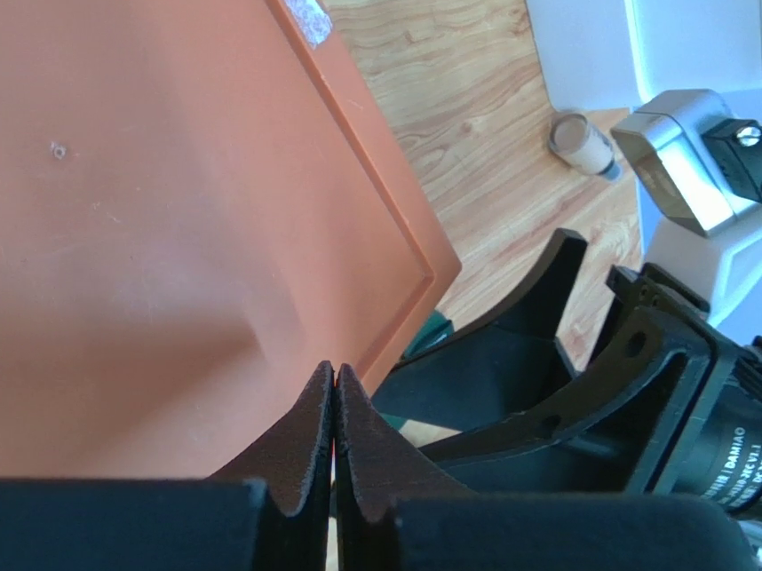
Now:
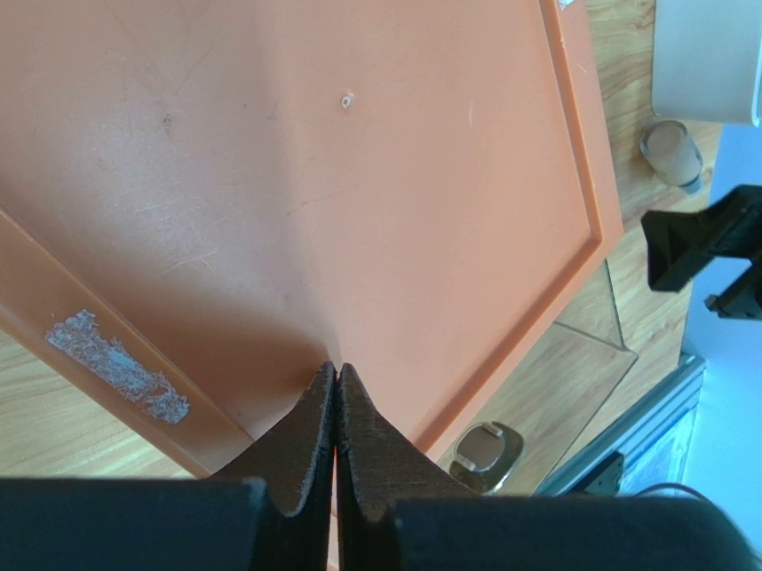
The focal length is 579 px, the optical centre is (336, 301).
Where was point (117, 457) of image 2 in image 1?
hidden
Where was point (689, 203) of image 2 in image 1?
[618, 189]
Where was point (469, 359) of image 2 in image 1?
hidden
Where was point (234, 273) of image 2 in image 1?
[5, 340]
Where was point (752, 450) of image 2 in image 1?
hidden
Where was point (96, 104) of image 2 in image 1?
out of view
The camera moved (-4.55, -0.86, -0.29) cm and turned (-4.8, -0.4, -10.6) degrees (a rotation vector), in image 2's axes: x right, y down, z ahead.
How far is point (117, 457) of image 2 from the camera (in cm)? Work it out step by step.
Same point in image 1: hidden, so can't triangulate
Depth ≈ 28.4 cm
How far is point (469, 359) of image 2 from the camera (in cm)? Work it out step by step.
Same point in image 1: hidden, so can't triangulate
Depth ≈ 18.3 cm
